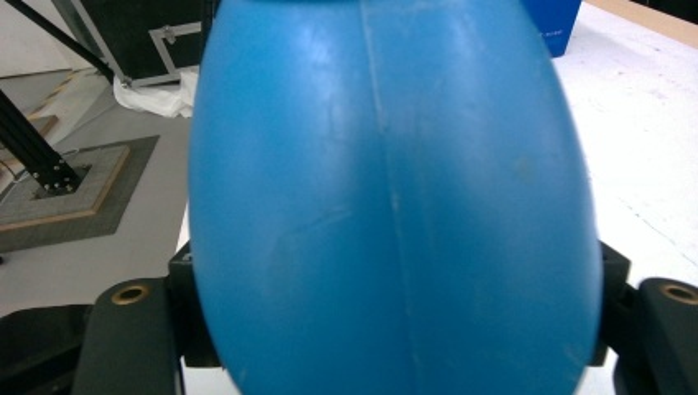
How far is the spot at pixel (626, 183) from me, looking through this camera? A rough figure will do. The spot at pixel (626, 183) sits about 9 in away.
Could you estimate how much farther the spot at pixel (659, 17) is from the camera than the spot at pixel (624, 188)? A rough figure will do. The spot at pixel (659, 17) is 8 in farther back.
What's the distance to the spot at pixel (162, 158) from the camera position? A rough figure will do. Looks like 59 in.
